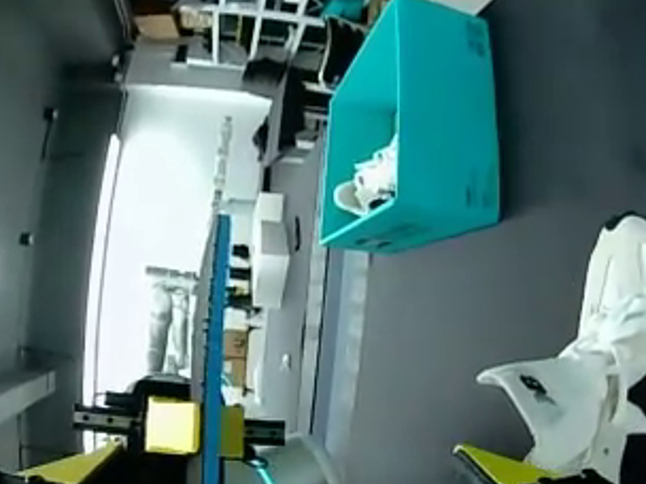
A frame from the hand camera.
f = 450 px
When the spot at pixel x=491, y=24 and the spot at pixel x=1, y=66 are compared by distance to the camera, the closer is the spot at pixel x=491, y=24.
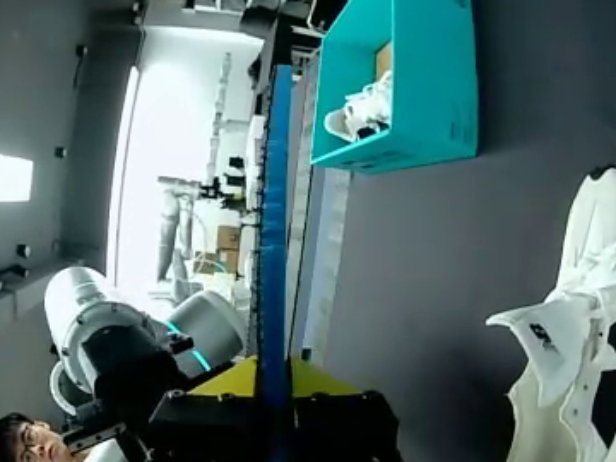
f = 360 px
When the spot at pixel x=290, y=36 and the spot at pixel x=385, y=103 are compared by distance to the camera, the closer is the spot at pixel x=385, y=103.
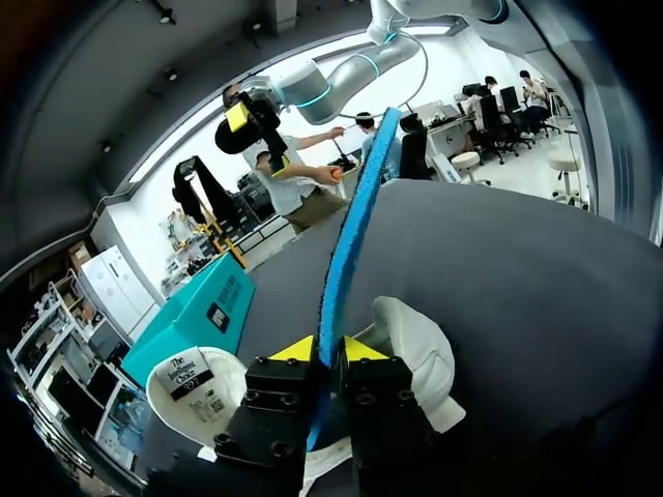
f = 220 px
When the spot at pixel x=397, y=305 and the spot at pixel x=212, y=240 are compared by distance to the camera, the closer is the spot at pixel x=397, y=305.
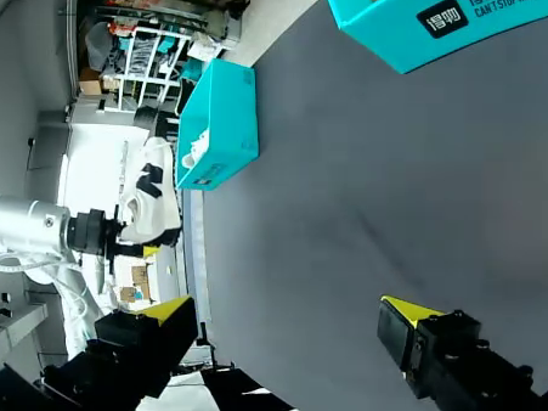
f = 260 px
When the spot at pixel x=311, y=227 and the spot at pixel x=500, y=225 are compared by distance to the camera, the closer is the spot at pixel x=500, y=225.
